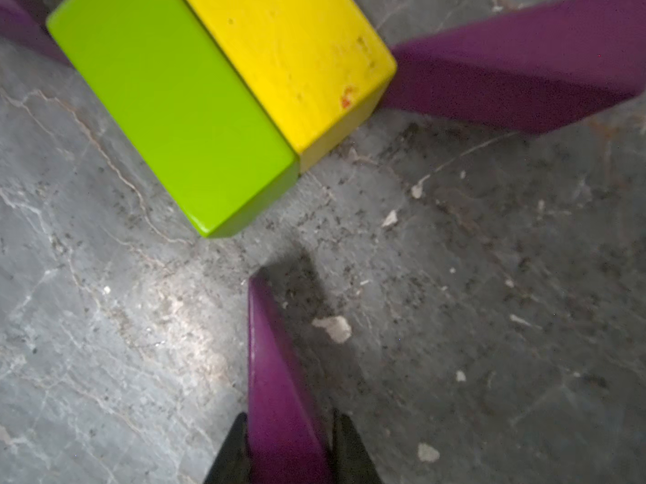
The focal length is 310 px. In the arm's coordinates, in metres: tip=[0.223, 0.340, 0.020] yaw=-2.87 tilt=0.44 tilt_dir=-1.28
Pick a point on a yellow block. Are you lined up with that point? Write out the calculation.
Yellow block: at (297, 38)
Going straight down, the gripper lands at: (300, 427)
Offset right in the image: about -0.002 m
Offset up in the image: about 0.097 m
Image right, in the arm's axes = (cos(yaw), sin(yaw)) = (cos(-2.87), sin(-2.87)) = (-0.963, -0.268)
Image up, in the arm's axes = (-sin(yaw), cos(yaw)) = (0.268, -0.963)
Move = offset right * image right + offset up * image up = -0.002 * (-0.963, -0.268) + 0.097 * (0.268, -0.963) = (0.028, -0.093) m
New position = tip + move = (0.223, 0.340) + (0.028, -0.093) = (0.251, 0.247) m
Length of the move = sqrt(0.028^2 + (-0.093)^2) = 0.097 m
Lined up (within 0.02 m)? 0.097 >= 0.02, so no
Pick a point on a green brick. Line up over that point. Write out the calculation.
Green brick: at (127, 31)
Going straight down, the gripper lands at: (300, 427)
Offset right in the image: about -0.040 m
Offset up in the image: about 0.098 m
Image right, in the arm's axes = (cos(yaw), sin(yaw)) = (cos(-2.87), sin(-2.87)) = (-0.963, -0.268)
Image up, in the arm's axes = (-sin(yaw), cos(yaw)) = (0.268, -0.963)
Move = offset right * image right + offset up * image up = -0.040 * (-0.963, -0.268) + 0.098 * (0.268, -0.963) = (0.065, -0.084) m
New position = tip + move = (0.223, 0.340) + (0.065, -0.084) = (0.288, 0.256) m
Length of the move = sqrt(0.065^2 + (-0.084)^2) = 0.106 m
Lined up before moving (within 0.02 m)? 0.106 >= 0.02, so no
